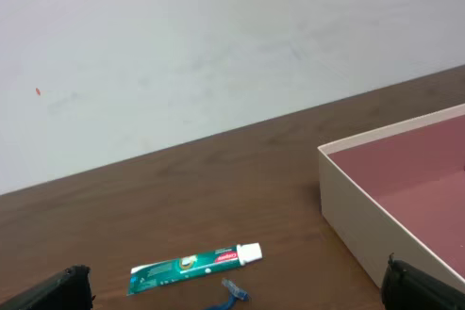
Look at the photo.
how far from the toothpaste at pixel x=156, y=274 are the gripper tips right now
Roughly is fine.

About 25 centimetres.

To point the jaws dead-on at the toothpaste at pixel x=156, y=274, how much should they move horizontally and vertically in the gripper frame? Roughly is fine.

8 centimetres to the left, 17 centimetres down.

